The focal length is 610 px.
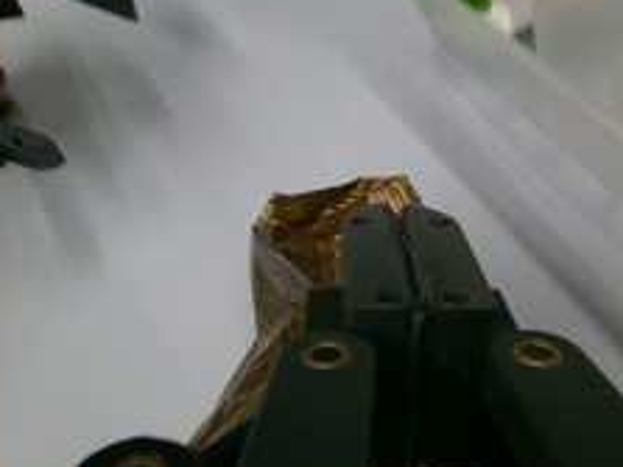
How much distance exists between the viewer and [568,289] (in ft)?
0.576

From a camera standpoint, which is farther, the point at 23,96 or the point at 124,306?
the point at 23,96

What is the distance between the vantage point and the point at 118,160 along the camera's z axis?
28.9cm

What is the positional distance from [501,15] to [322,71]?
86 millimetres

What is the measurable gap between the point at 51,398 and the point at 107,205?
0.280ft

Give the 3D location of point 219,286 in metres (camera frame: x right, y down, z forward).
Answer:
(-0.034, 0.020, 0.232)

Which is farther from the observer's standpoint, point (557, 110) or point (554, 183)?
point (554, 183)

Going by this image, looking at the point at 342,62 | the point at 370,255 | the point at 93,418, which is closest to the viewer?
the point at 370,255

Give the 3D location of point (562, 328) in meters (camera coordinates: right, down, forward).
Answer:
(0.072, 0.027, 0.171)

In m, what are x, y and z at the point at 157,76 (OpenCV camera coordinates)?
(-0.077, -0.079, 0.306)

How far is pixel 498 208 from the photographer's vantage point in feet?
0.644

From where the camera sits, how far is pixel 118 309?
248 mm

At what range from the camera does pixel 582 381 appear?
6.5 cm

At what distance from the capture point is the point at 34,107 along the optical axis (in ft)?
1.109

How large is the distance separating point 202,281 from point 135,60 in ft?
0.482

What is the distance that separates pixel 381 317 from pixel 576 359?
2.4cm

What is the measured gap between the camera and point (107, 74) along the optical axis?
0.324 meters

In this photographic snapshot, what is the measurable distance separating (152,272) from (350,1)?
0.147m

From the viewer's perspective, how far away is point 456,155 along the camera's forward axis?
0.212 m

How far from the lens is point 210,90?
28.4cm

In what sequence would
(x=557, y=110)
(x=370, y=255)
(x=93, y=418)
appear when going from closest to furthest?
(x=370, y=255) < (x=557, y=110) < (x=93, y=418)

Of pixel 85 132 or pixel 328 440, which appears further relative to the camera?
pixel 85 132

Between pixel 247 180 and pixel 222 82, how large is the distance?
0.201 ft
